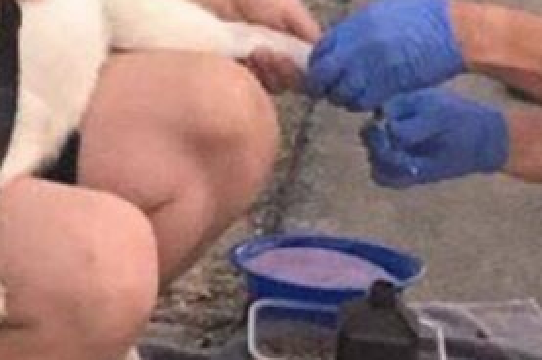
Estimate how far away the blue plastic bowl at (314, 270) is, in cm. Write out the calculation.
Edge pixels: (229, 256), (421, 273)
Actual size ≈ 30.1 cm
Apparent size = √((421 − 229)² + (273 − 256)²) = 193 px
Focal length ≈ 2190 px
Depth = focal length × actual size ÷ apparent size = 2190 × 30.1 ÷ 193 = 341.5 cm
